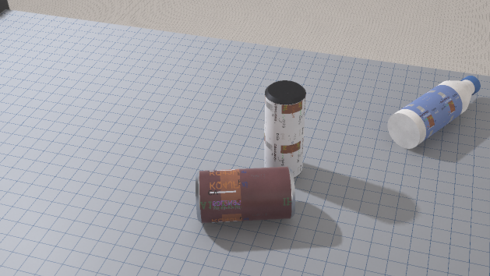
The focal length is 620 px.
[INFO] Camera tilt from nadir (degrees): 52 degrees
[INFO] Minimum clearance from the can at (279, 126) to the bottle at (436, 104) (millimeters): 144 millimeters
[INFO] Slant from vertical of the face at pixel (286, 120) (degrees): 0 degrees
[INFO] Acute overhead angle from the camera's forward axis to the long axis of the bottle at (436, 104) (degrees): 49 degrees
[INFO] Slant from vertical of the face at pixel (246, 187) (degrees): 58 degrees
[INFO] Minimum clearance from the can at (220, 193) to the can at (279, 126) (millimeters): 24 millimeters
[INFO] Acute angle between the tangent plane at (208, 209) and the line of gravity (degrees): 14 degrees
